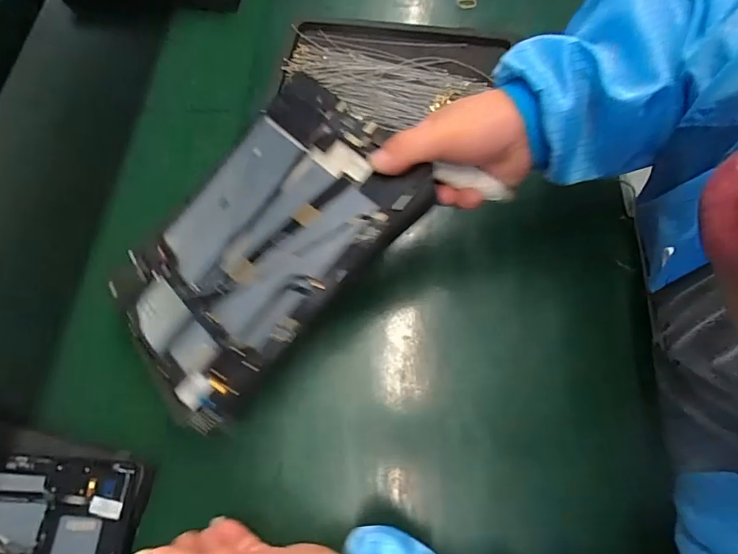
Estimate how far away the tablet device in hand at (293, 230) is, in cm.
33.0
